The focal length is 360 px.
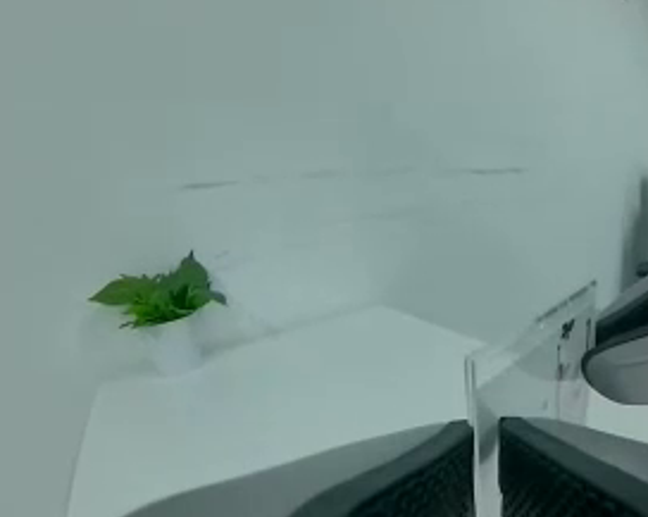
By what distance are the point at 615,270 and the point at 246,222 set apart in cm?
166.9

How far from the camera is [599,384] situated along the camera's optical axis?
0.106 metres

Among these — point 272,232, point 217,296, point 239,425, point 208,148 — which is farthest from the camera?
point 272,232

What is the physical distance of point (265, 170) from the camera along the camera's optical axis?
0.737m

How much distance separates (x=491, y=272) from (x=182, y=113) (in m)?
0.888

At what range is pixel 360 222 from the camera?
82.5 centimetres

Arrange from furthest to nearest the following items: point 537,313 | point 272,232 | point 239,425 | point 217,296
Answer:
point 537,313 > point 272,232 > point 217,296 > point 239,425

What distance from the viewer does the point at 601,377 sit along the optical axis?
104 millimetres

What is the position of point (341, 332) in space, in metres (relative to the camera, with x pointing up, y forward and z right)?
(-0.146, 0.725, 0.031)

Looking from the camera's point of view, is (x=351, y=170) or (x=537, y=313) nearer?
(x=351, y=170)

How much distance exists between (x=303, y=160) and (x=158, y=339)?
1.393 feet

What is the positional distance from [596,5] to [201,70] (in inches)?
67.15

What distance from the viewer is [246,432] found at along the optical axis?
0.452 meters

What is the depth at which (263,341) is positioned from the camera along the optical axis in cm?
73.8

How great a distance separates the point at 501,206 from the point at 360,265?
504mm

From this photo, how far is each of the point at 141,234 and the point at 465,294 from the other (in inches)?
31.09

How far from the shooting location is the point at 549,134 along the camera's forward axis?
105.5 centimetres

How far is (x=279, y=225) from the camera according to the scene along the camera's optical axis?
2.486 ft

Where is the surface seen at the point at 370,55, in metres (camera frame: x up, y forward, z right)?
(0.470, 0.785, 0.080)

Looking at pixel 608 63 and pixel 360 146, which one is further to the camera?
pixel 608 63

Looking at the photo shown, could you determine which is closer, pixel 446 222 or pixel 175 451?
pixel 175 451

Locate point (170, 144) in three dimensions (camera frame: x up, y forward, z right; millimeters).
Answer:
(198, 666, -282)

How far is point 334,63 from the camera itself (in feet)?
2.486
